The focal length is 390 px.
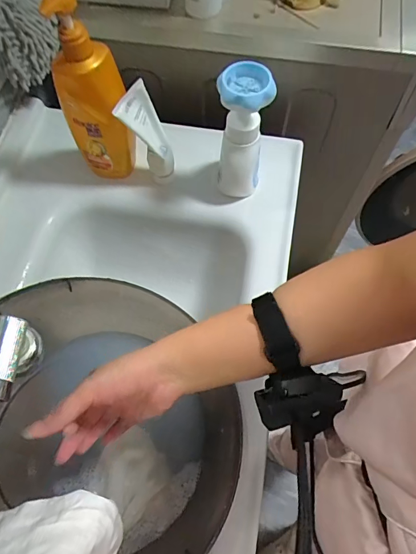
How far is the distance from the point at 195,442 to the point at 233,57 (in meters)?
0.58

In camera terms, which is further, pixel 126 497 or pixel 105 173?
pixel 105 173

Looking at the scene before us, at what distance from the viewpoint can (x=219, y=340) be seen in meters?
0.33

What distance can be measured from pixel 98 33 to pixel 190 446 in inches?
25.46

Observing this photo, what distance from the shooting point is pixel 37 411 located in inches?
21.92

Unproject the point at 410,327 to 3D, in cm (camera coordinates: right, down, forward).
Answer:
(16.3, 4.1, 32.0)

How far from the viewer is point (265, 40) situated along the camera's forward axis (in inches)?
24.00

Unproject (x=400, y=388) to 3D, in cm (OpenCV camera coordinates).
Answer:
(12.8, 7.5, 26.2)

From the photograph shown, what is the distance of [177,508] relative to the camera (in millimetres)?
487

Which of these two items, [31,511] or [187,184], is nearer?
[31,511]

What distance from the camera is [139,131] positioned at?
1.849 ft

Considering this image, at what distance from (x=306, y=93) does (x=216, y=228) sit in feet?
0.93

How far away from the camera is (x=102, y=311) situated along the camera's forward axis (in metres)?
0.55

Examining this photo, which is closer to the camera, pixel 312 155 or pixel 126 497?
pixel 126 497

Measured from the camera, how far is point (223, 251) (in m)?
0.67

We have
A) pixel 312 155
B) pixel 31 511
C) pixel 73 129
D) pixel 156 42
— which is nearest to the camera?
pixel 31 511

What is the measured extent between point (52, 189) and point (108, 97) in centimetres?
18.4

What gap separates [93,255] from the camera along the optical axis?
26.71 inches

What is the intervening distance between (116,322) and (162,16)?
463 mm

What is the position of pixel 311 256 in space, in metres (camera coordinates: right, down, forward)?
(0.271, -0.052, 1.045)

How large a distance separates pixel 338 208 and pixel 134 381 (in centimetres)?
75.5

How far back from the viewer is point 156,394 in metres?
0.34

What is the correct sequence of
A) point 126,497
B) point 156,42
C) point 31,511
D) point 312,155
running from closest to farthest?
1. point 31,511
2. point 126,497
3. point 156,42
4. point 312,155
